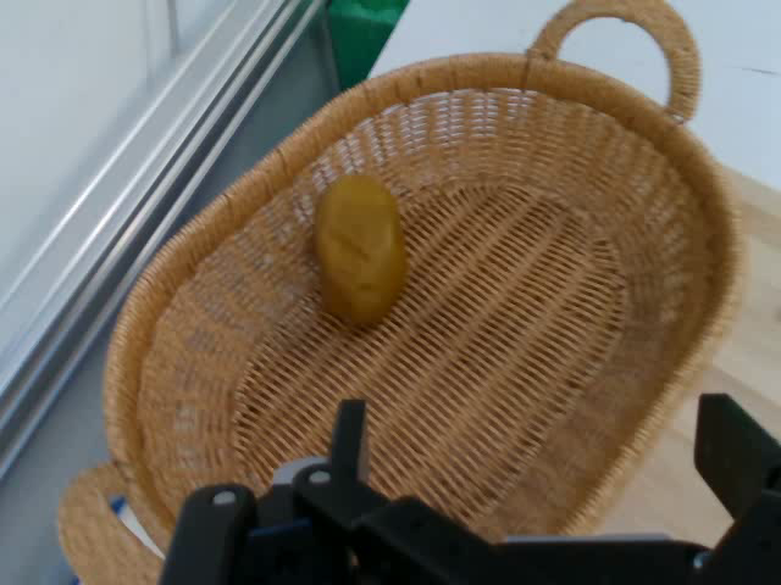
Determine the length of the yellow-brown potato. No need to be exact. About 0.09 m.
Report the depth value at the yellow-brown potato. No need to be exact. The camera is 0.41 m from the yellow-brown potato.
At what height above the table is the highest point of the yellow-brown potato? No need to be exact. It reaches 0.08 m.
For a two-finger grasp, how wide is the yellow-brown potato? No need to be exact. Best guess: 0.05 m.
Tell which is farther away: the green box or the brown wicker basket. The green box is the more distant one.
